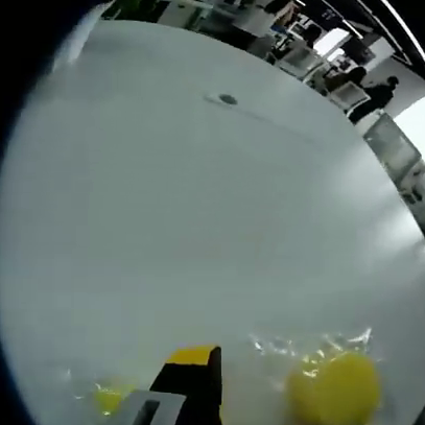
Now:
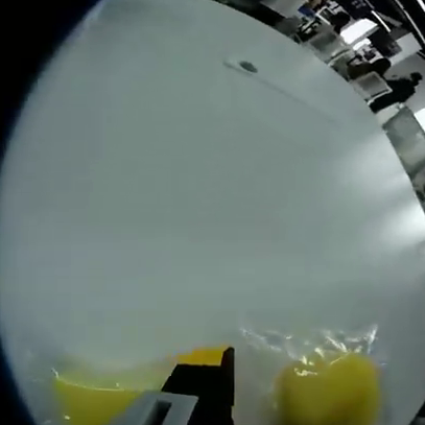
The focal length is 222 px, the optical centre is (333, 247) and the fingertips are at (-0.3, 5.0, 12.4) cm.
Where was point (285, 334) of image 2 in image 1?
[287, 339]
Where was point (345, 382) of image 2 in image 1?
[345, 379]
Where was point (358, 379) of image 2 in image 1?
[358, 376]
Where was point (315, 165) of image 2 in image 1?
[301, 186]
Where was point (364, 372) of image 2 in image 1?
[363, 369]
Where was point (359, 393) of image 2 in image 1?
[360, 388]
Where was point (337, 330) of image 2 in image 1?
[336, 333]
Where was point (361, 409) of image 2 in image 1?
[364, 403]
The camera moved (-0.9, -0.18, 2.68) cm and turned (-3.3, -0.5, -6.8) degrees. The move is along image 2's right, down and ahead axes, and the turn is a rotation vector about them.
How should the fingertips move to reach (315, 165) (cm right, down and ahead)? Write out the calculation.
Match in image 1: (301, 186)
Lens distortion: small
Corrected for the turn = (301, 186) rotated by (3.3, 0.5, 6.8) degrees = (311, 169)
Disparity in x = 311 - 315 = -4 px, too small to triangulate
Depth ≈ 29.5 cm
Right of the camera ≈ -2.4 cm
Down from the camera ≈ -11.5 cm
From the fingertips = (right, down, depth) - fingertips = (-2.4, -11.5, 29.5) - (-0.3, 5.0, 12.4) = (-2.1, -16.5, 17.1) cm
Between the fingers? no
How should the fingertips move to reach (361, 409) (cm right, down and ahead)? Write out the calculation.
Match in image 1: (364, 403)
Lens distortion: too large to triangulate
Depth ≈ 13.2 cm
Right of the camera ≈ 2.1 cm
Down from the camera ≈ 12.1 cm
From the fingertips = (right, down, depth) - fingertips = (2.1, 12.1, 13.2) - (-0.3, 5.0, 12.4) = (2.4, 7.1, 0.8) cm
Between the fingers? no
